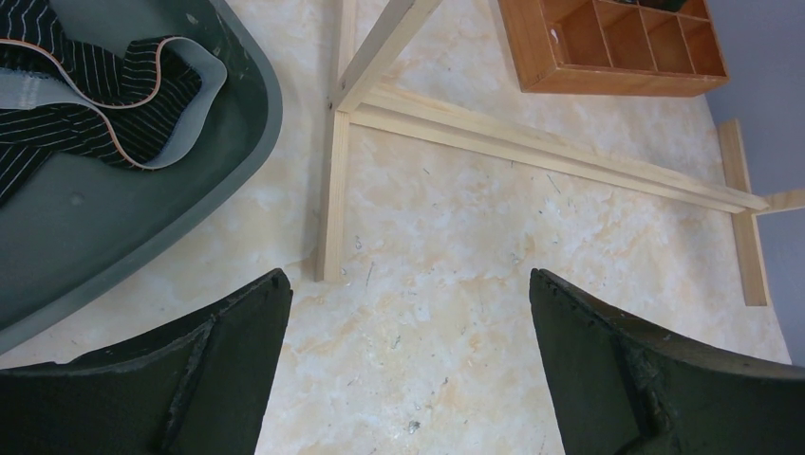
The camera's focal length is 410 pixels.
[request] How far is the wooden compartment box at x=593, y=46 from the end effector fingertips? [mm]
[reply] 418 mm.
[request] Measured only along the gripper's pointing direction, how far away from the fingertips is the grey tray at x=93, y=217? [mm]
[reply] 78 mm.
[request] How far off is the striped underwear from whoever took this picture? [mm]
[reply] 214 mm.
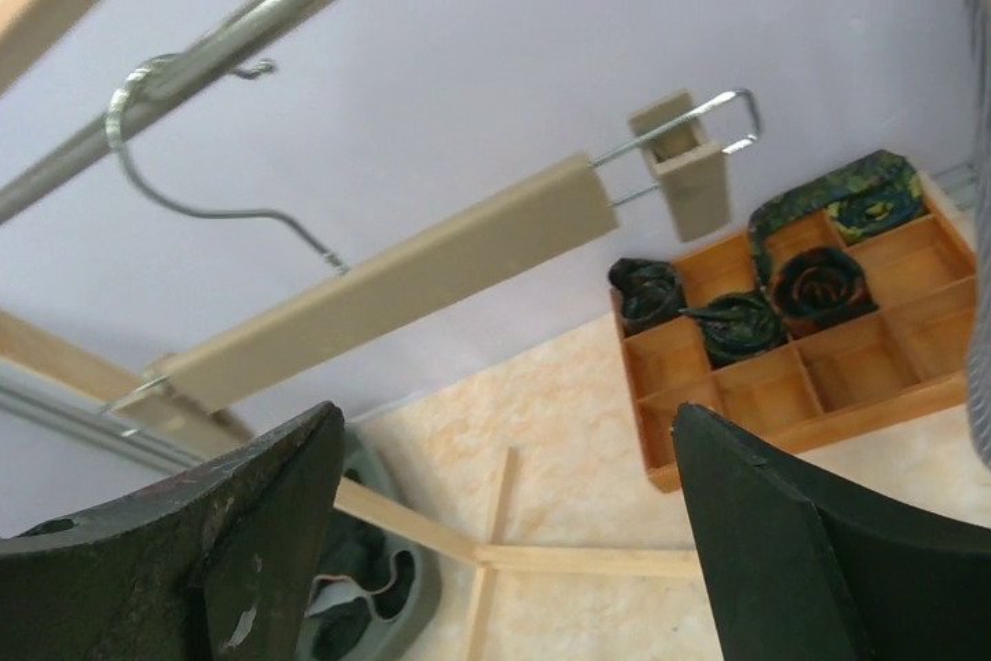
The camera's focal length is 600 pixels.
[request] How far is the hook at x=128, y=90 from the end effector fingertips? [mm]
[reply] 138 mm.
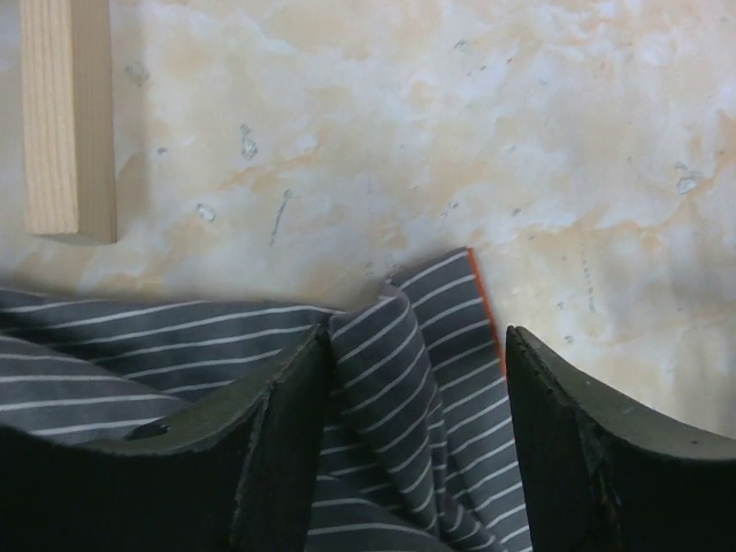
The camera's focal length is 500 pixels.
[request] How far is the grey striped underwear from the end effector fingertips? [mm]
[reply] 88 mm.
